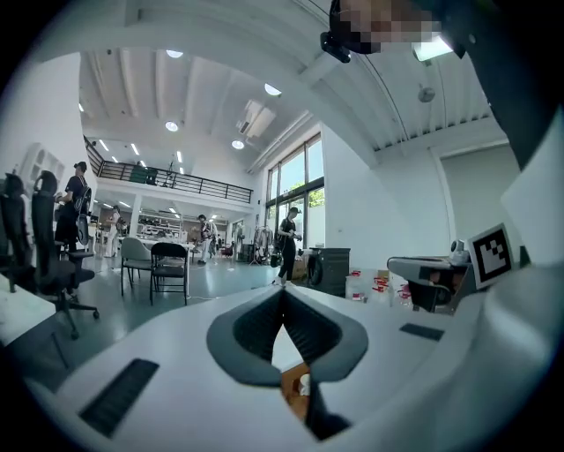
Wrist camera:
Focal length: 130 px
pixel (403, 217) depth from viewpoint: 168.9 centimetres
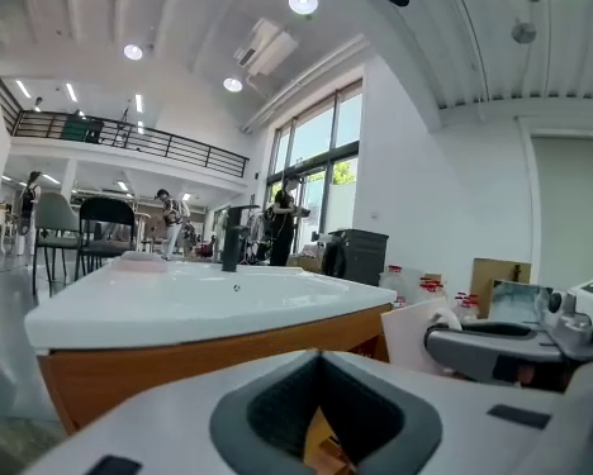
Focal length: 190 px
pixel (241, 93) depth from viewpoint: 521.6 centimetres
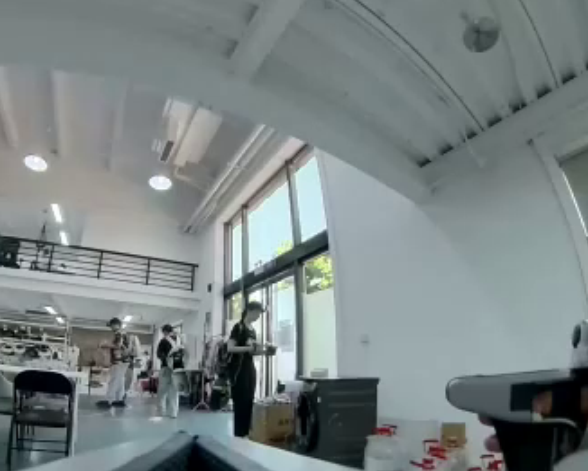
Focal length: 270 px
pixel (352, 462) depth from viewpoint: 165.4 centimetres
